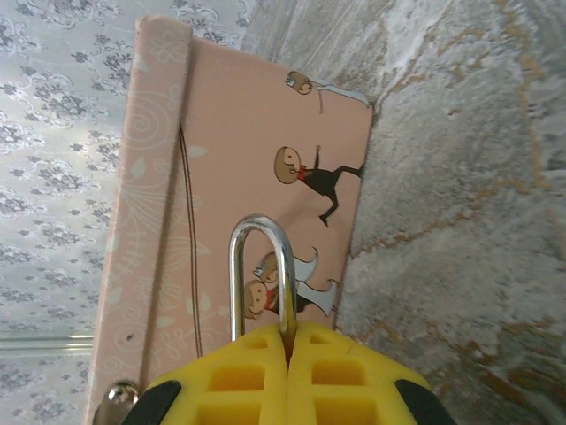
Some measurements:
the spot at pixel column 113, row 388 camera range	10.1 centimetres
3D dist the padlock seen at column 234, row 282 to the spot at pixel column 113, row 388	4.8 centimetres
distance the metal fitting seen at column 113, row 402 to the spot at pixel column 322, row 305	7.5 centimetres
est. distance the spot at pixel column 413, row 340 to the spot at pixel column 485, row 251	3.5 centimetres
